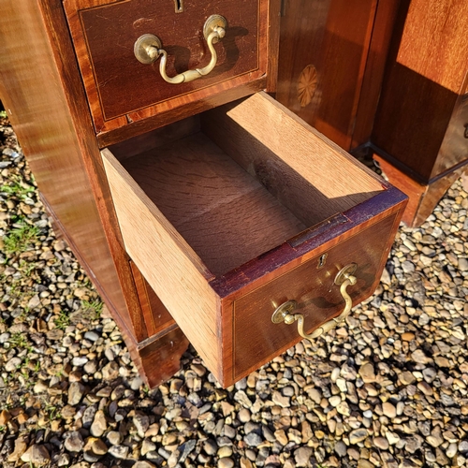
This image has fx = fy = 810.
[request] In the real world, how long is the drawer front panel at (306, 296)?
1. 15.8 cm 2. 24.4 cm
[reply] 2. 24.4 cm
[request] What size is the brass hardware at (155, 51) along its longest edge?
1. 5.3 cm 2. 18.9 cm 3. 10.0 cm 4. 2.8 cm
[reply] 3. 10.0 cm
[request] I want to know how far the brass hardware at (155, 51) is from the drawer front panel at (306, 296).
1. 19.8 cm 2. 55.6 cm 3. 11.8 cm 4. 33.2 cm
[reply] 4. 33.2 cm
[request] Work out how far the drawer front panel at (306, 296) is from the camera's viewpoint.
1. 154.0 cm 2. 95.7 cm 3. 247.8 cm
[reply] 2. 95.7 cm
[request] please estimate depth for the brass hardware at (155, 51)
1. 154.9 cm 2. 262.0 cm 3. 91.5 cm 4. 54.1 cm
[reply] 3. 91.5 cm
